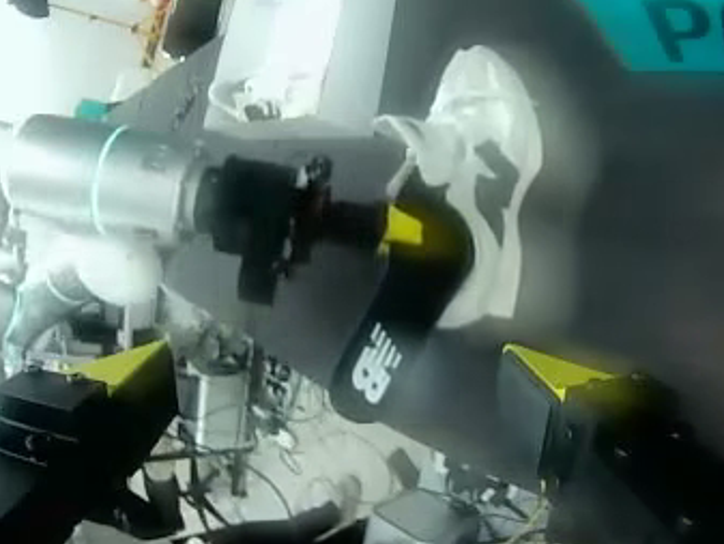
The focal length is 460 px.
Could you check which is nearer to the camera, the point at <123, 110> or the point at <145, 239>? The point at <145, 239>.
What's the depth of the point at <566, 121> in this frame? 39.5 centimeters.
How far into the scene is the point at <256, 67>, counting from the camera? 77.7 centimeters.
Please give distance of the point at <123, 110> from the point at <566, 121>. 213.7 centimeters.
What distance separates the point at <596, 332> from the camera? 37.5 centimeters.
